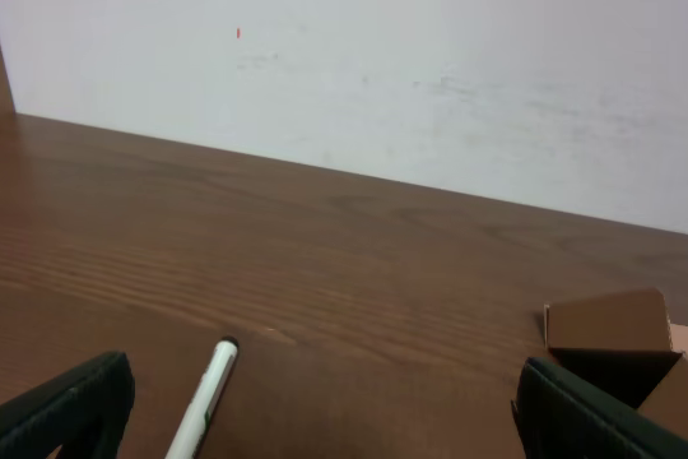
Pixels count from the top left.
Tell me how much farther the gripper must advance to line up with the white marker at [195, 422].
10.0 centimeters
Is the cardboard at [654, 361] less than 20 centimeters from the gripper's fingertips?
No
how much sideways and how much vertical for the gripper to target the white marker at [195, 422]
7.5 centimeters left, then 14.0 centimeters down
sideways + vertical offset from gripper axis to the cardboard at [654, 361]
21.5 centimeters right, then 11.9 centimeters down
